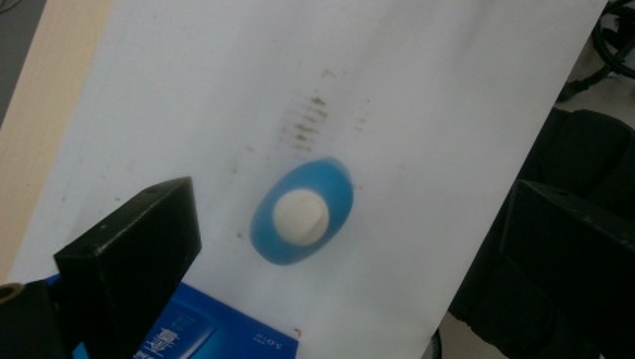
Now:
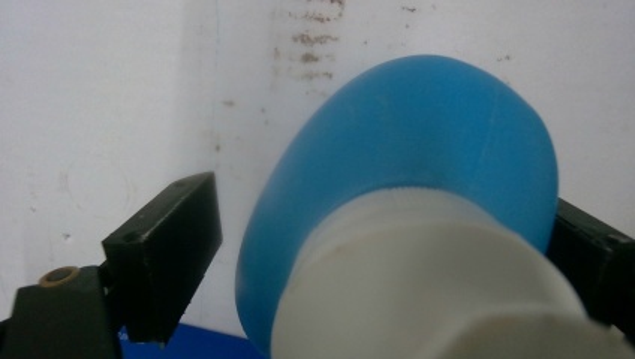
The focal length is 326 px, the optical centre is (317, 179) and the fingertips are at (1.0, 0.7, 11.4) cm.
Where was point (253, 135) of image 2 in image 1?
[258, 169]
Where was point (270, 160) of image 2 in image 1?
[263, 186]
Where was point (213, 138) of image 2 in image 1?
[233, 165]
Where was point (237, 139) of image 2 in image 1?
[248, 169]
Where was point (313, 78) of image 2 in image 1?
[300, 148]
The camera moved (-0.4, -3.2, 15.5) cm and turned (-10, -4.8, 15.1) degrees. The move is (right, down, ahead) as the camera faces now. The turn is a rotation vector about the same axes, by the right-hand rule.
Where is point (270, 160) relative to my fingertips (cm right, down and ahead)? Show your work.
In image 1: (263, 186)
Lens distortion: small
Without the rotation = (263, 186) rotated by (10, 4.8, -15.1) degrees = (286, 140)
Parallax in y = 140 - 160 = -20 px
Pixels from centre = 140 - 179 = -39 px
Depth = (focal length · move down - pixels from centre · move ahead) / parallax = (326 · (-3.2) - (-39) · 15.5) / (-20) = (-1043.2 - (-604.5)) / (-20) = -438.7 / (-20) = 21.9 cm
Right of the camera = (x - centre x) · depth / focal length = (270 - 317) · 21.9 / 326 = -3.2 cm
Down from the camera = (y - centre y) · depth / focal length = (160 - 179) · 21.9 / 326 = -1.3 cm
From the fingertips = (right, down, depth) - fingertips = (-3.2, -1.3, 21.9) - (1.0, 0.7, 11.4) = (-4.2, -2.0, 10.5) cm
Is that point where the fingertips would close? no
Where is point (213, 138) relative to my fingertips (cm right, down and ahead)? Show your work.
In image 1: (233, 165)
Lens distortion: small
Without the rotation = (233, 165) rotated by (10, 4.8, -15.1) degrees = (252, 127)
Parallax in x = 252 - 213 = 39 px
Pixels from centre = 252 - 317 = -65 px
Depth = (focal length · move right - pixels from centre · move ahead) / parallax = (326 · (-0.4) - (-65) · 15.5) / 39 = (-130.4 - (-1007.5)) / 39 = 877.1 / 39 = 22.5 cm
Right of the camera = (x - centre x) · depth / focal length = (213 - 317) · 22.5 / 326 = -7.2 cm
Down from the camera = (y - centre y) · depth / focal length = (138 - 179) · 22.5 / 326 = -2.8 cm
From the fingertips = (right, down, depth) - fingertips = (-7.2, -2.8, 22.5) - (1.0, 0.7, 11.4) = (-8.2, -3.5, 11.1) cm
Is that point where the fingertips would close? no
